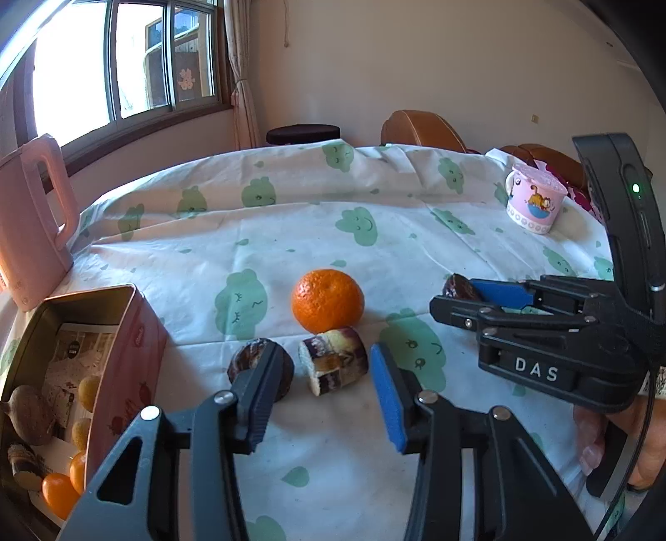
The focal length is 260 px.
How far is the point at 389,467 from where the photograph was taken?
0.103 metres

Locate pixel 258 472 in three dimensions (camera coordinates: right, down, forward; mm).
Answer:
(-34, 96, 101)

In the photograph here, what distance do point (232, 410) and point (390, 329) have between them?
126mm

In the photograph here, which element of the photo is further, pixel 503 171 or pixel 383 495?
pixel 503 171

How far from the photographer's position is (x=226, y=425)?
0.208ft

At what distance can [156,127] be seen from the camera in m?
1.005

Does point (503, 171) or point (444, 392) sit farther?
point (503, 171)

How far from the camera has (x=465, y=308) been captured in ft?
0.441

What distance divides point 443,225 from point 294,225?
0.174m

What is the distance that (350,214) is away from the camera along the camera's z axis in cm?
28.5

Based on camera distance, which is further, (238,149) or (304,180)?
(238,149)

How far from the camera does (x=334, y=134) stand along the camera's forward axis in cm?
171.8

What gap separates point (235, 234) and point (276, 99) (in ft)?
7.792

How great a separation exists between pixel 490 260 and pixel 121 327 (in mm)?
315

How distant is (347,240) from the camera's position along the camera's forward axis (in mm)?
250

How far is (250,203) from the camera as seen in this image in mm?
299

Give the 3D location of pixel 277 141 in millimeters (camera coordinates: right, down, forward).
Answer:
(-376, -1113, 1732)

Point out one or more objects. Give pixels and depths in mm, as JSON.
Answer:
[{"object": "dark round fruit", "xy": [249, 357], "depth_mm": 131}]
